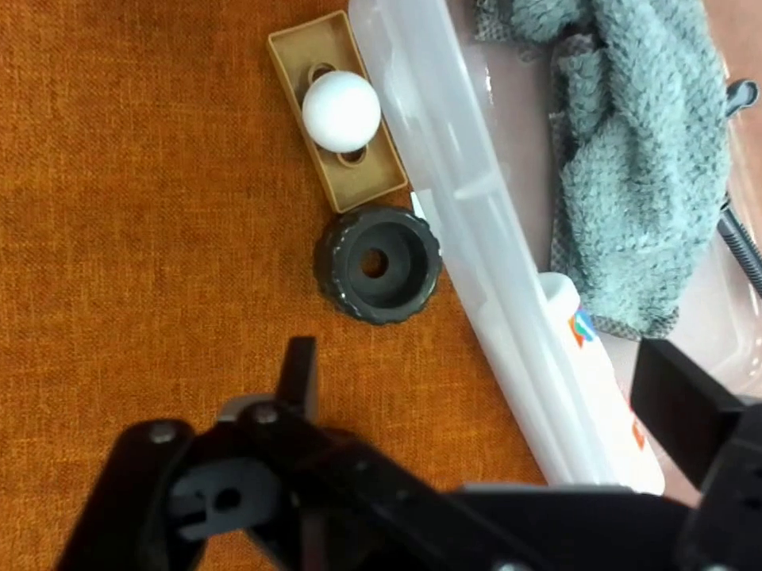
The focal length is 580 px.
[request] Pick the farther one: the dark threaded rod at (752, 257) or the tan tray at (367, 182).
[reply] The dark threaded rod is deeper.
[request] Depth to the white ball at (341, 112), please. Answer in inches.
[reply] Approximately 10.3 inches.
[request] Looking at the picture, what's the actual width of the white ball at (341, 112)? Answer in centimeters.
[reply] 3.7 centimeters, roughly.
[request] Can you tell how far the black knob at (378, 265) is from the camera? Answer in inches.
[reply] Roughly 12.0 inches.
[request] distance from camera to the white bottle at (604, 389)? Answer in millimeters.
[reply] Looks like 278 millimeters.
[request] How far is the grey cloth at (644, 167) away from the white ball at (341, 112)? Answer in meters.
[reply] The distance is about 0.156 meters.
